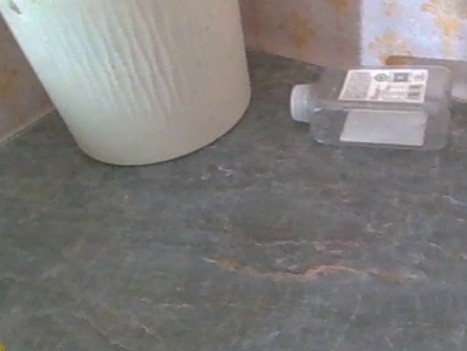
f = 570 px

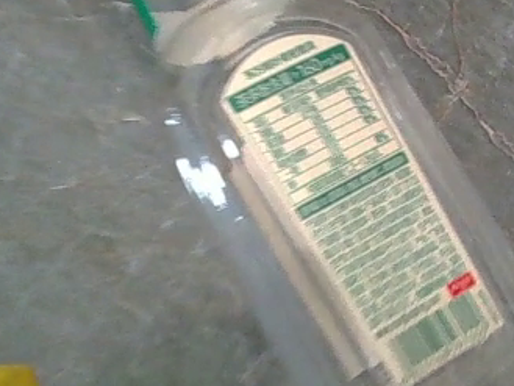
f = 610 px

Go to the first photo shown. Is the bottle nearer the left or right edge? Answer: right
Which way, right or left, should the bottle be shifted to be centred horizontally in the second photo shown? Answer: left
